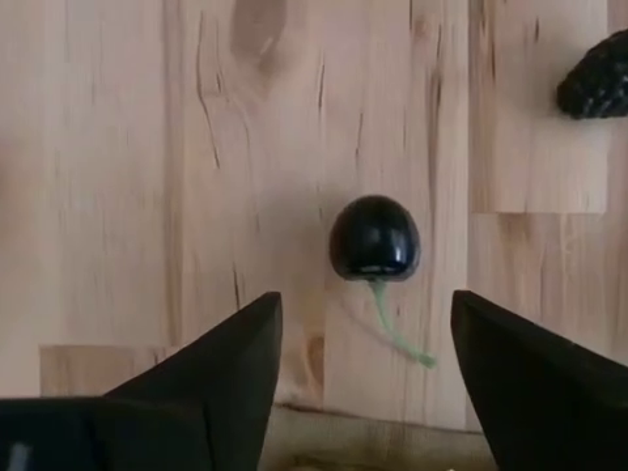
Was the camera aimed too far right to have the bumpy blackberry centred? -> no
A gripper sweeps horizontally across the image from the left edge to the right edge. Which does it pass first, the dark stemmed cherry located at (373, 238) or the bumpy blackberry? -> the dark stemmed cherry
